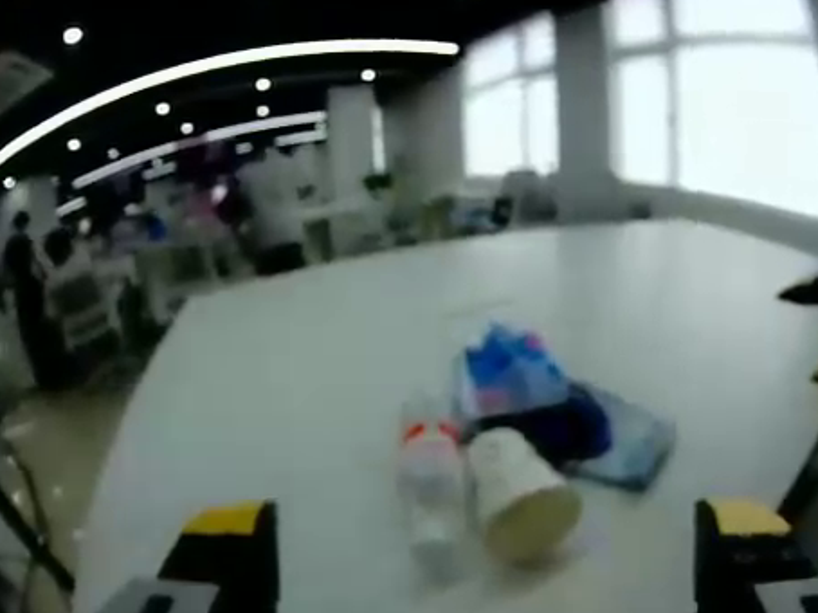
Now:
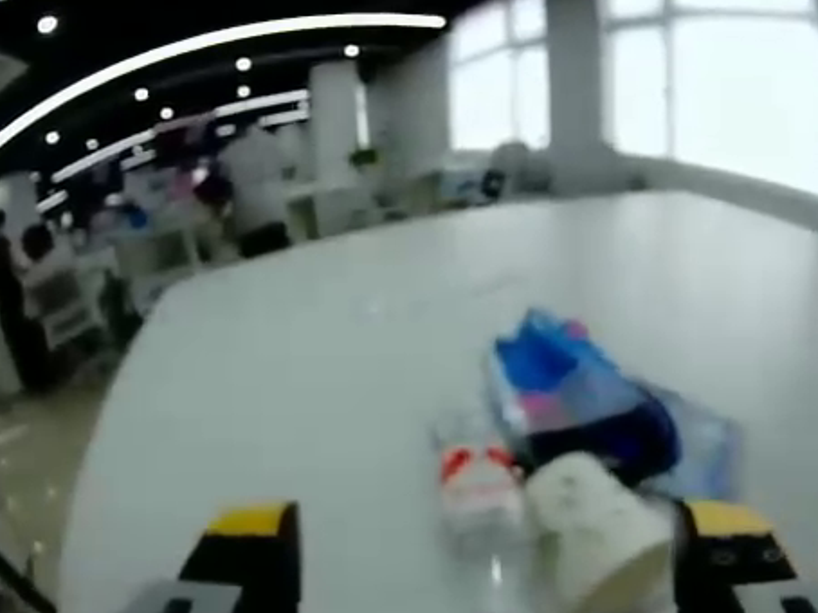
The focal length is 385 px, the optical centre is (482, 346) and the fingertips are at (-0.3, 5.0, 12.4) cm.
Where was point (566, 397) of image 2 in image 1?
[511, 391]
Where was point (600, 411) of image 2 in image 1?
[536, 402]
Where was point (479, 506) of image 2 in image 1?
[425, 460]
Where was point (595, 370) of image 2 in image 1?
[530, 368]
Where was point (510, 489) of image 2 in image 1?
[454, 454]
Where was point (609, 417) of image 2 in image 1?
[543, 407]
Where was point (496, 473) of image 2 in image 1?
[443, 441]
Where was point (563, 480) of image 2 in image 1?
[489, 444]
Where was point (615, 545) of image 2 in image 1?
[515, 485]
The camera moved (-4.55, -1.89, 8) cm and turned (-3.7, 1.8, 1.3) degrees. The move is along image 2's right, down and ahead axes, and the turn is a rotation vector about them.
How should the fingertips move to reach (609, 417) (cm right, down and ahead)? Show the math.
Match in image 1: (543, 407)
Lens distortion: small
Without the rotation = (543, 407) rotated by (3.7, -1.8, -1.3) degrees = (531, 380)
Shift in x = 531 − 609 = -78 px
Pixels from centre = 531 − 482 = 49 px
Depth = (focal length × move right − pixels from centre × move ahead) ÷ shift = (385 × (-4.55) − 49 × 8) ÷ (-78) = (-1751.75 − 392) ÷ (-78) = -2143.75 ÷ (-78) = 27.5 cm
Right of the camera ≈ 9.6 cm
Down from the camera ≈ 5.3 cm
From the fingertips = (right, down, depth) − fingertips = (9.6, 5.3, 27.5) − (-0.3, 5.0, 12.4) = (9.9, 0.3, 15.1) cm
Between the fingers? no
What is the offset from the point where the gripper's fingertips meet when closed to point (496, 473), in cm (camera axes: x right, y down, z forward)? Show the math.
Match in image 1: (443, 441)
Lens distortion: small
Without the rotation = (443, 441) rotated by (3.7, -1.8, -1.3) degrees = (433, 416)
Shift in x = 433 − 496 = -63 px
Pixels from centre = 433 − 482 = -49 px
Depth = (focal length × move right − pixels from centre × move ahead) ÷ shift = (385 × (-4.55) − (-49) × 8) ÷ (-63) = (-1751.75 − (-392)) ÷ (-63) = -1359.75 ÷ (-63) = 21.6 cm
Right of the camera ≈ 0.8 cm
Down from the camera ≈ 7.4 cm
From the fingertips = (right, down, depth) − fingertips = (0.8, 7.4, 21.6) − (-0.3, 5.0, 12.4) = (1.1, 2.4, 9.2) cm
Between the fingers? no
